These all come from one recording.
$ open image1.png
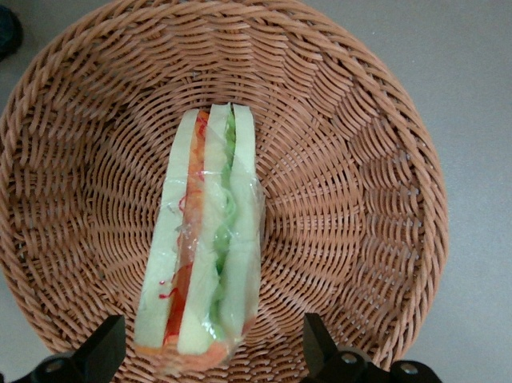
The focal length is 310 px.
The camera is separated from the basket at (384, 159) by 7.5 inches.
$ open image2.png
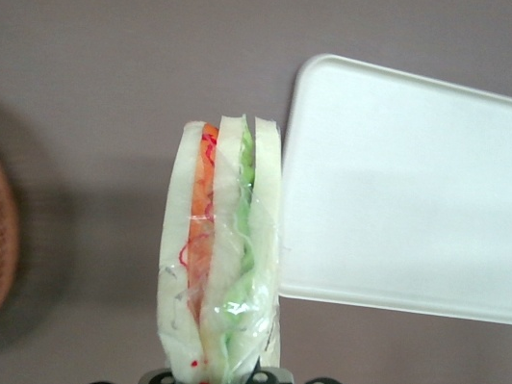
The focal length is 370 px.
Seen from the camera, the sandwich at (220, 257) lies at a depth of 5.5 inches.
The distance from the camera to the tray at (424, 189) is 16.6 inches.
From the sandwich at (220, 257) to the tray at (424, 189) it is 13.8 inches.
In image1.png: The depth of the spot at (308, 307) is 9.5 inches.
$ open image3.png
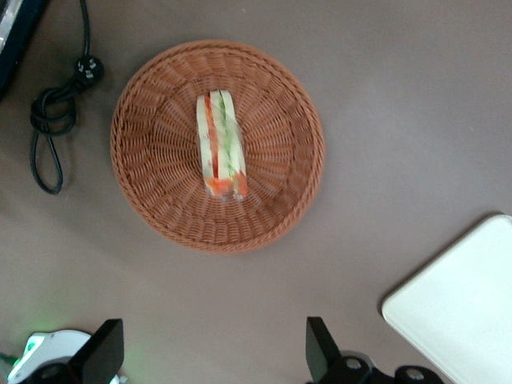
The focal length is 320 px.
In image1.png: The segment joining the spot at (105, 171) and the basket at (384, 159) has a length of 7.8 inches.
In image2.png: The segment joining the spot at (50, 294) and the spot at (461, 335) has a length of 19.2 inches.
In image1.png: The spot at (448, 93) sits 8.3 inches from the camera.
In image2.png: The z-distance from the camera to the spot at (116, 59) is 14.8 inches.
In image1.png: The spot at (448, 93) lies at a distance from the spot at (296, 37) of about 4.6 inches.
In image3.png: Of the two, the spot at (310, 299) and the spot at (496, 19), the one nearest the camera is the spot at (496, 19).
